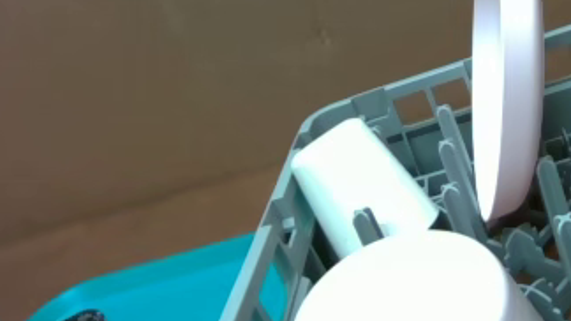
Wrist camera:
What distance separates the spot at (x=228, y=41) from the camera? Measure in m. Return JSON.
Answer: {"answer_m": 0.629}
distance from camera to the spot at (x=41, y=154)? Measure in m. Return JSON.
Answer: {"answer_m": 0.777}
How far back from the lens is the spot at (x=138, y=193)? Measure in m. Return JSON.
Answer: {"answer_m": 0.770}
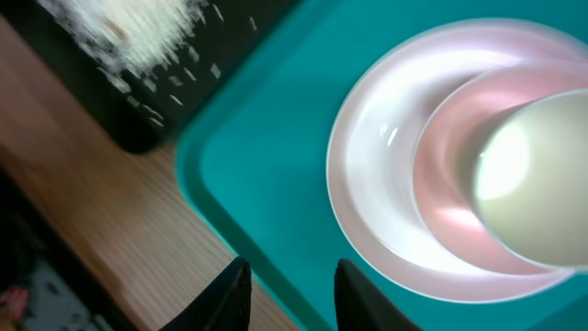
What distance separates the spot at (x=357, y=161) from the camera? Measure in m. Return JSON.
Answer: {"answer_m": 0.222}
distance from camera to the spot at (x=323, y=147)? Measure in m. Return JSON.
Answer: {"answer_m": 0.231}
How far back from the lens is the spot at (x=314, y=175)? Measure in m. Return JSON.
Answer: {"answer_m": 0.235}
